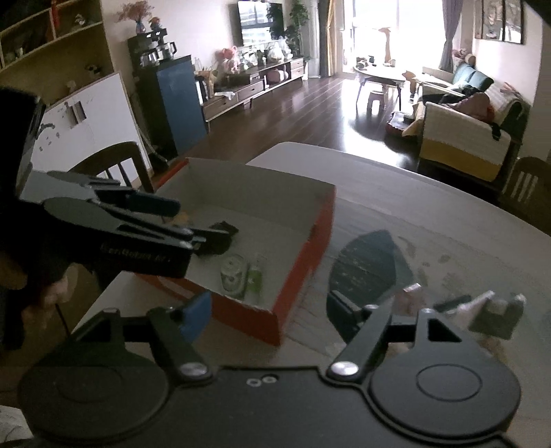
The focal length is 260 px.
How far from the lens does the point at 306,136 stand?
225.9 centimetres

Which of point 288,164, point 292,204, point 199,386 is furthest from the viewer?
point 288,164

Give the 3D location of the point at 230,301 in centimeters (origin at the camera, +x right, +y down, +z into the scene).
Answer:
(-3.9, 6.1, 24.2)

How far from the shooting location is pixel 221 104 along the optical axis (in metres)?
2.345

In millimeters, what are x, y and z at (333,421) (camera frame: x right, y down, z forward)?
(13, 39, 43)

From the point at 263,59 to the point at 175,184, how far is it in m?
3.276

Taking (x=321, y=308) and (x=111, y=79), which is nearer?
(x=321, y=308)

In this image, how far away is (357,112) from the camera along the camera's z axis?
265.4cm

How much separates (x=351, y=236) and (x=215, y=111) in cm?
238.3

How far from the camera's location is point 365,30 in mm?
2965

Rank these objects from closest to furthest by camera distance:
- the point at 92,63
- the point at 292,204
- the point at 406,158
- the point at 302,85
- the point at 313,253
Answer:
the point at 313,253, the point at 292,204, the point at 92,63, the point at 406,158, the point at 302,85

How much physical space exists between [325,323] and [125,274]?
1.119ft

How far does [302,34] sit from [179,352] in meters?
4.636

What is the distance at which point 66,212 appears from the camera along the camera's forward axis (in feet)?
0.330

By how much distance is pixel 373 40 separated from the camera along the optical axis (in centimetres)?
302.4

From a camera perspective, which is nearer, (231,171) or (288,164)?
(231,171)

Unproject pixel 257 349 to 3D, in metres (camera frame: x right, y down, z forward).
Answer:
(-0.017, 0.140, 0.307)

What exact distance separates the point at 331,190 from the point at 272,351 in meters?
0.223

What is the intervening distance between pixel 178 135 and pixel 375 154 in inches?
67.49

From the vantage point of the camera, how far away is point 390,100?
2912 millimetres

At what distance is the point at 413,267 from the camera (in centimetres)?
36.5

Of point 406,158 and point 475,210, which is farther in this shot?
point 406,158

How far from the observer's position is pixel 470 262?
13.94 inches
